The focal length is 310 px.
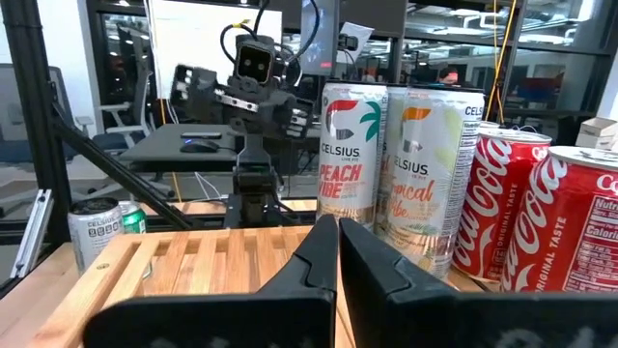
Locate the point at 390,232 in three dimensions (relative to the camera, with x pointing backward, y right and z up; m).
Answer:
(-0.261, 0.063, -0.049)

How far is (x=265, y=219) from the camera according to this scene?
0.685 metres

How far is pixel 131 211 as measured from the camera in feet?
1.554

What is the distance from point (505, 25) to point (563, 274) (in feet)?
15.203

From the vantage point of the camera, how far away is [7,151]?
2.537 meters

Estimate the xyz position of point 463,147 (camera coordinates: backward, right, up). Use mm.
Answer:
(-220, 105, 19)

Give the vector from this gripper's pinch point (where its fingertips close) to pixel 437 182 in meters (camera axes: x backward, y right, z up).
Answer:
(-0.114, 0.077, 0.013)

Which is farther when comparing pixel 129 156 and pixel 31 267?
pixel 129 156

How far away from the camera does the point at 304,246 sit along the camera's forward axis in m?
0.079

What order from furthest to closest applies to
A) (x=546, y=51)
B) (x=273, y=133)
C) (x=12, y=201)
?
1. (x=546, y=51)
2. (x=12, y=201)
3. (x=273, y=133)

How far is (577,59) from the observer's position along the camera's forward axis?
4.054 m

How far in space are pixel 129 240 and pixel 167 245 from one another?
3.6 cm

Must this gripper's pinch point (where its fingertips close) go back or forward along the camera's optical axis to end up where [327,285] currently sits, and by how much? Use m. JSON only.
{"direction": "back", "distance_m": 0.048}

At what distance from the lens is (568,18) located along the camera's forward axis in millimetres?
3933

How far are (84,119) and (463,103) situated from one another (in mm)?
3876

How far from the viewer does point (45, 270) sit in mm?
516

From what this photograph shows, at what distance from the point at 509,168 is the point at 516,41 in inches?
183.87

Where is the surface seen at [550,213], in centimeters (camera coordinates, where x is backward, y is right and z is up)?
(-17.6, 13.4, -2.2)

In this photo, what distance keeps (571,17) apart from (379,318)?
213.64 inches

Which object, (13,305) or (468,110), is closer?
(468,110)

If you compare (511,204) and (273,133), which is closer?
(511,204)

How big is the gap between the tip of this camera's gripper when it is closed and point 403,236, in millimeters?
152

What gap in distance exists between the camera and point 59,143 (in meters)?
0.561

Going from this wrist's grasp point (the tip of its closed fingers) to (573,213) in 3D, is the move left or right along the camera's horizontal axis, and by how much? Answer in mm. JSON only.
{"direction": "right", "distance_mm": 129}

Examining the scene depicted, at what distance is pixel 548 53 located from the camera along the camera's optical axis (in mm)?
3995

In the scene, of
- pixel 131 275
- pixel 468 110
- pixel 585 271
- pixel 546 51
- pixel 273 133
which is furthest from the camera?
pixel 546 51

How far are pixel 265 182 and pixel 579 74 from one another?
517.7 centimetres
